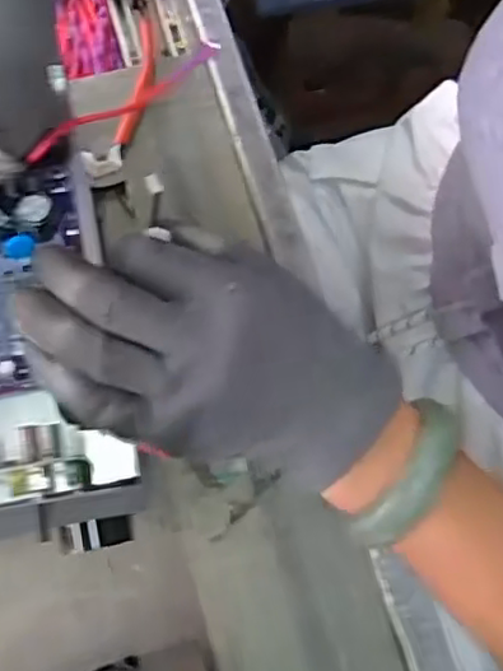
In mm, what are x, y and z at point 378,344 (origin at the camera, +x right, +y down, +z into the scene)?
(84, 2, 561)

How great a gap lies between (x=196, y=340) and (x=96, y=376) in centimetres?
4.2

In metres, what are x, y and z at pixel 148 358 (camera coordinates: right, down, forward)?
(-0.041, 0.008, 0.307)

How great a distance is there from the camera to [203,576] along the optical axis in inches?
17.91

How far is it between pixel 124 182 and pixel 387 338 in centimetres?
20.7

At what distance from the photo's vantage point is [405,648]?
1.499 feet

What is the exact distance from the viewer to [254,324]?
0.31m

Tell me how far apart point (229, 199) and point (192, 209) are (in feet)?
0.08

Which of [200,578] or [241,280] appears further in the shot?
[200,578]

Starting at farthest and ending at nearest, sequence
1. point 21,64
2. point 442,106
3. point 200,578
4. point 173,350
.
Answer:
point 442,106 > point 200,578 > point 173,350 > point 21,64

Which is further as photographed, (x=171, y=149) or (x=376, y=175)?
(x=376, y=175)

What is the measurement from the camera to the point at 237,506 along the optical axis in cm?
46.3

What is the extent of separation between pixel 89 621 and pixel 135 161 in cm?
27.1

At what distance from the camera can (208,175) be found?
499 millimetres

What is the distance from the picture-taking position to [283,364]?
12.65 inches

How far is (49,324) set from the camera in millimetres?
302

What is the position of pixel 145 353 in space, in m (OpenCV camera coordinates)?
(-0.042, 0.006, 0.306)

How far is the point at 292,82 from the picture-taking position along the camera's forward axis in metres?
1.21

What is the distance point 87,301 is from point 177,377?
0.152 feet

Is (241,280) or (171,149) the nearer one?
(241,280)

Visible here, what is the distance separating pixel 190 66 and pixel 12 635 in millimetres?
366

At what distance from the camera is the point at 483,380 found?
1.644 feet

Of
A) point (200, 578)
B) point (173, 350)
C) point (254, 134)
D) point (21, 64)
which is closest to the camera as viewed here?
point (21, 64)
